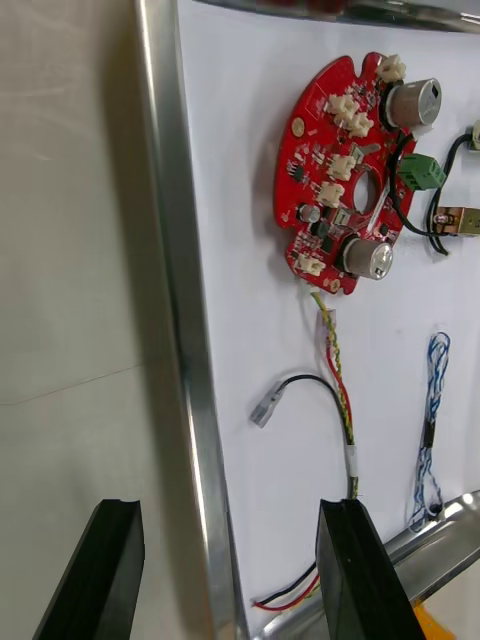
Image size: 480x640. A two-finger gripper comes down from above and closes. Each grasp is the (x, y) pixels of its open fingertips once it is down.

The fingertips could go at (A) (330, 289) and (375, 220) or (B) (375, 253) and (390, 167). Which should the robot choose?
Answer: A

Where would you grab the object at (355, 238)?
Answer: [[349, 301], [362, 214]]

